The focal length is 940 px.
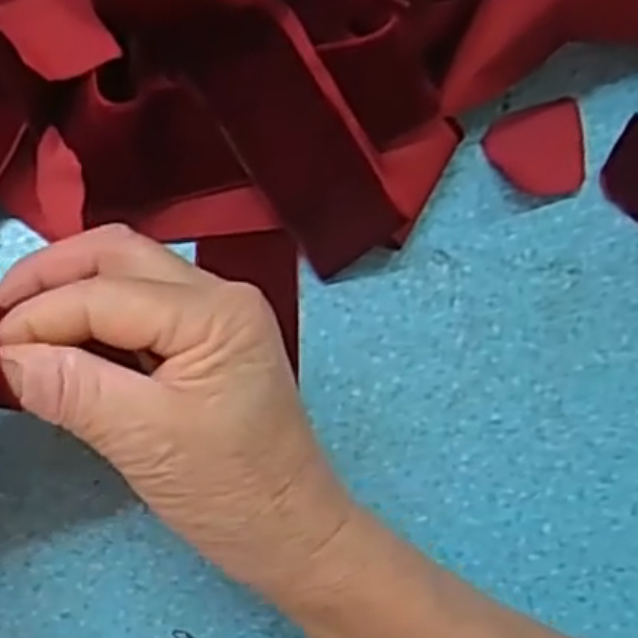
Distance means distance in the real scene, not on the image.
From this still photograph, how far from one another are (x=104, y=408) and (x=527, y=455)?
16.3 cm

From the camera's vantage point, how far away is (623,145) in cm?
37.9

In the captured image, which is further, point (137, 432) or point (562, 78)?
point (562, 78)

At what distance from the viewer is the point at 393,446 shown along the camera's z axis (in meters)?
0.344

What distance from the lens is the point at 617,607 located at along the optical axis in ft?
1.112

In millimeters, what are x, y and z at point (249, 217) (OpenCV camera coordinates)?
(-26, -36, 353)

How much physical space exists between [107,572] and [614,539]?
7.04 inches

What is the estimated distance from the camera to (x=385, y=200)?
33.7cm

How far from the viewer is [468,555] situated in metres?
0.338

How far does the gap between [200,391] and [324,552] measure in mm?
59

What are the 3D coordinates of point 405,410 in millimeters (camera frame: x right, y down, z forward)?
(30, 34, 348)

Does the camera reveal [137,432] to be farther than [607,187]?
No

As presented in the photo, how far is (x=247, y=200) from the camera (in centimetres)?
35.1

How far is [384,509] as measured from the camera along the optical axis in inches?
13.33

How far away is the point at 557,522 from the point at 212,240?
15.9 cm

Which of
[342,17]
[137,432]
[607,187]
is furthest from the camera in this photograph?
[607,187]

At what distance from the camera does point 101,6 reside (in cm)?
32.3

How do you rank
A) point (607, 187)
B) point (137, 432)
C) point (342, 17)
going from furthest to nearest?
point (607, 187), point (342, 17), point (137, 432)

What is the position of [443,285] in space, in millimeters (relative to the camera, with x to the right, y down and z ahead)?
(43, -10, 360)

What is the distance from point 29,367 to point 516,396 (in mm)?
179

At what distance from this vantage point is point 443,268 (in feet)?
1.185

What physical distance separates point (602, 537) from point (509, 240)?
4.39 inches
